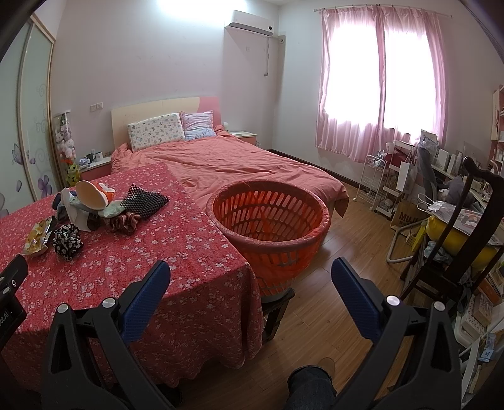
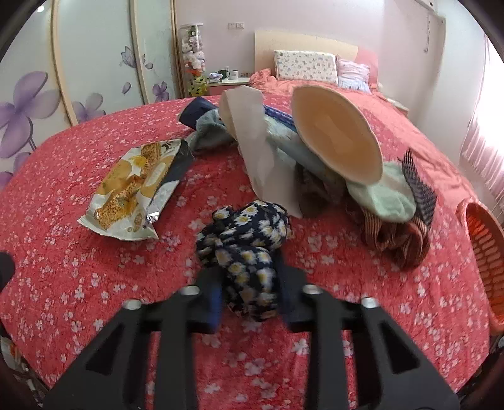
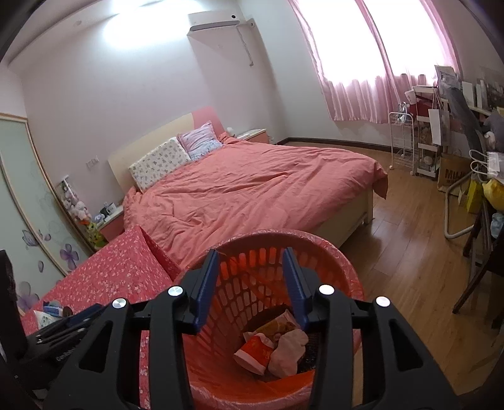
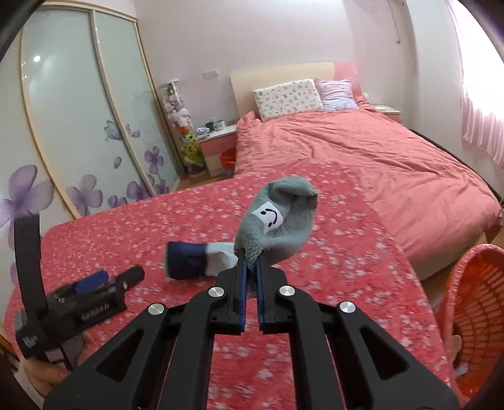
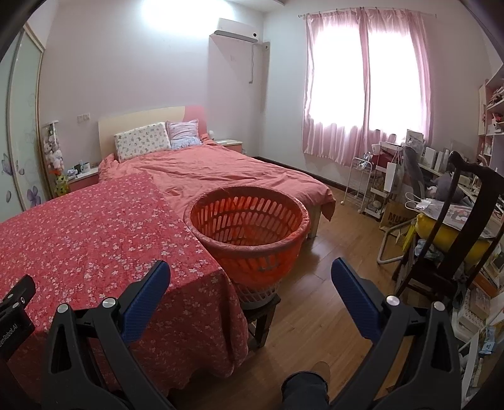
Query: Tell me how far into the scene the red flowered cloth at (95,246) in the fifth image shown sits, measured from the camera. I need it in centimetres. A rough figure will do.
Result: 27 cm
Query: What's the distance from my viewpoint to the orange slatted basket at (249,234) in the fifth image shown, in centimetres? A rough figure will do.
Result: 59 cm
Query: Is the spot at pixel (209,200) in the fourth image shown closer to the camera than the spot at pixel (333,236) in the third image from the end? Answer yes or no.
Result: Yes
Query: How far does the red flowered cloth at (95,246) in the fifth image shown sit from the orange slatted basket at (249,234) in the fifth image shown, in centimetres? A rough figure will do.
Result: 43 cm
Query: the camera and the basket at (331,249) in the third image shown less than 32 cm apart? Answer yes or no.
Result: Yes
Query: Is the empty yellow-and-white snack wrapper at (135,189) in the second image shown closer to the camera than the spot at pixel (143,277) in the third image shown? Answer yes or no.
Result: Yes
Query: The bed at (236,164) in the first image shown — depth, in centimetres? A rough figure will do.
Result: 146 cm
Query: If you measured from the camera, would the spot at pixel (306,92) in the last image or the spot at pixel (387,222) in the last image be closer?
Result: The spot at pixel (387,222) in the last image
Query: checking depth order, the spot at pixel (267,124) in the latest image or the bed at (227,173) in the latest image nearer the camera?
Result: The bed at (227,173) in the latest image
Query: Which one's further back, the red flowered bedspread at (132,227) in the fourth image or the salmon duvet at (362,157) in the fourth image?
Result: The salmon duvet
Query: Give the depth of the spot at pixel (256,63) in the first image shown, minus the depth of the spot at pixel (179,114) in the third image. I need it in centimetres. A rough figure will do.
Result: 39 cm
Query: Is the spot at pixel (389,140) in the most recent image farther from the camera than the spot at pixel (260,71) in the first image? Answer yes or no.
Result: No
